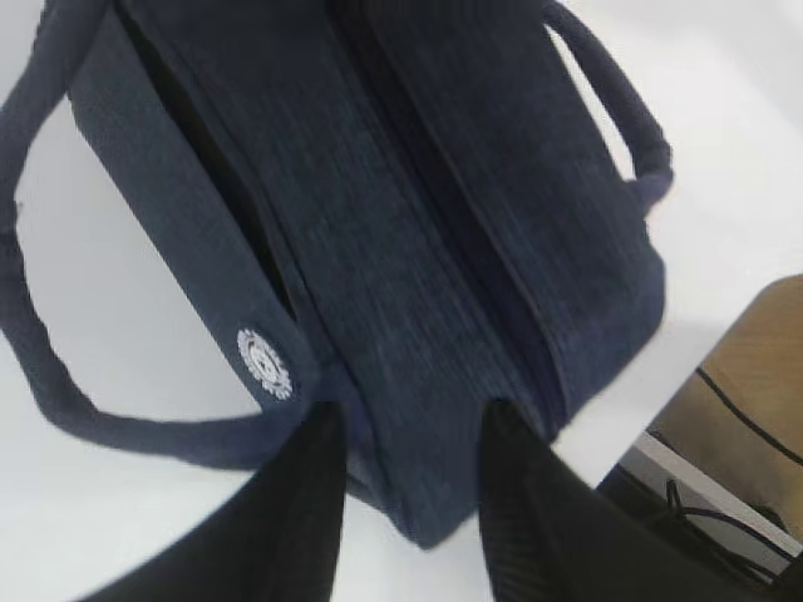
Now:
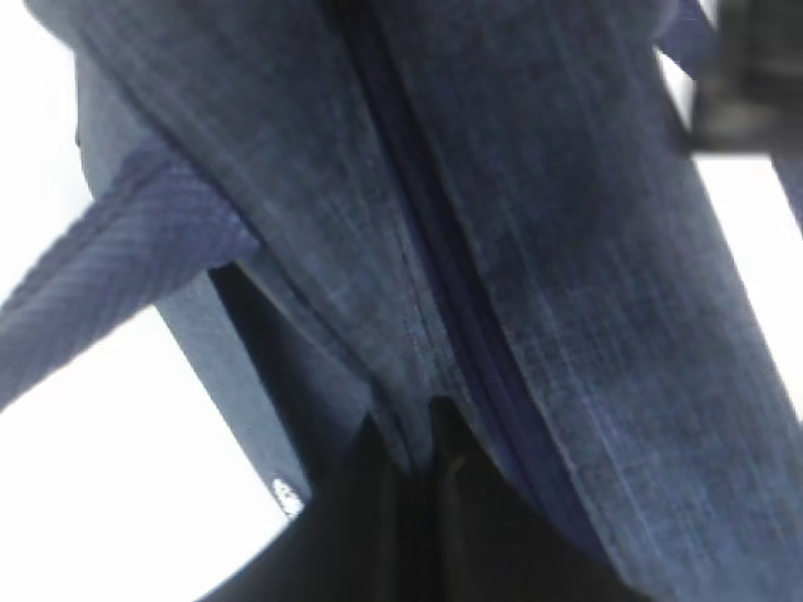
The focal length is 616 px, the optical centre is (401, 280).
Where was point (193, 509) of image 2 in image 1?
[161, 411]
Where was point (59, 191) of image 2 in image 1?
[63, 139]
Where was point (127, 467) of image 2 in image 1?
[106, 371]
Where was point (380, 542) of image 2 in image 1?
on the gripper
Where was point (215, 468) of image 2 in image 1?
[181, 376]
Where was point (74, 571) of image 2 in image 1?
[56, 460]
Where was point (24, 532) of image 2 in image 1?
[15, 423]
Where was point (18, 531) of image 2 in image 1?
[10, 421]
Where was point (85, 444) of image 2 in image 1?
[72, 349]
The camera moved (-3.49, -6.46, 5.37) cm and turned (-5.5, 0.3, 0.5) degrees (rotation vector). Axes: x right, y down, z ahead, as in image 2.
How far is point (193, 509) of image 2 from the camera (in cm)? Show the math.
Same point in image 1: (161, 411)
Lens distortion: small
Corrected for the turn = (161, 411) rotated by (5.5, -0.3, -0.5) degrees = (162, 353)
Parallax in y = 353 - 509 = -156 px
Pixels from centre = 353 - 280 = 73 px
Depth = (focal length * move down - pixels from centre * move ahead) / parallax = (616 * (-6.46) - 73 * 5.37) / (-156) = (-3979.36 - 392.01) / (-156) = -4371.37 / (-156) = 28.0 cm
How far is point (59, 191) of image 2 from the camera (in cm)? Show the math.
Same point in image 1: (63, 139)
Lens distortion: small
Corrected for the turn = (63, 139) rotated by (5.5, -0.3, -0.5) degrees = (48, 78)
Parallax in y = 78 - 191 = -113 px
Pixels from centre = 78 - 280 = -202 px
Depth = (focal length * move down - pixels from centre * move ahead) / parallax = (616 * (-6.46) - (-202) * 5.37) / (-113) = (-3979.36 - (-1084.74)) / (-113) = -2894.62 / (-113) = 25.6 cm
